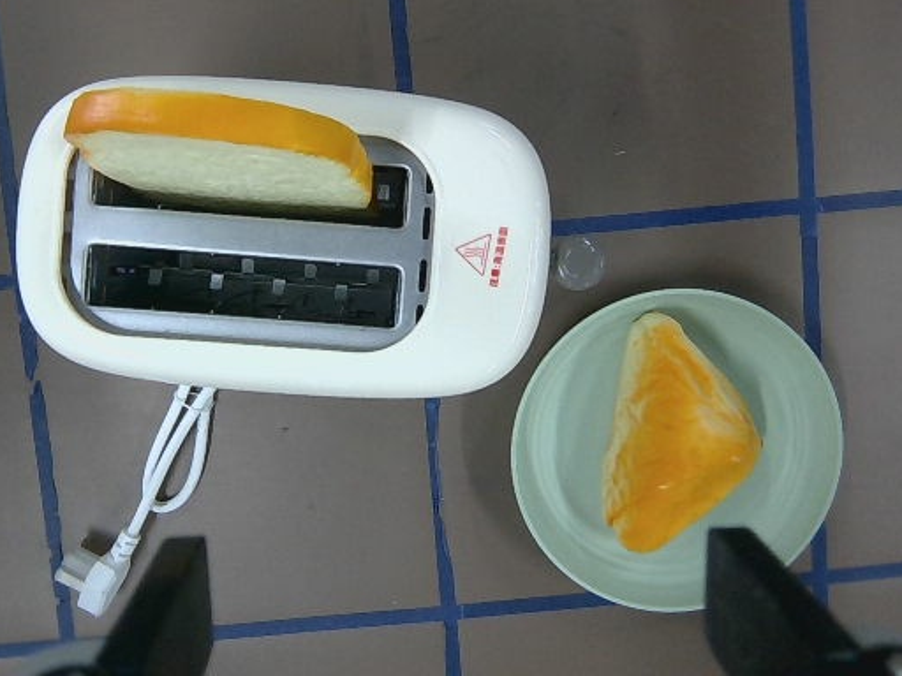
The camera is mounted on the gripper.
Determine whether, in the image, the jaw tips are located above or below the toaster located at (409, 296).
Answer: below
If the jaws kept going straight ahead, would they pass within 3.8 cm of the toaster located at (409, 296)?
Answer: yes
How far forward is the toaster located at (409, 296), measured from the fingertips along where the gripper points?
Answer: 18.2 cm
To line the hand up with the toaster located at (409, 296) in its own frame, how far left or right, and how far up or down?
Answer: 0.5 cm left, 2.4 cm up
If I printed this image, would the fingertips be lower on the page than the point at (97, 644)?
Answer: no
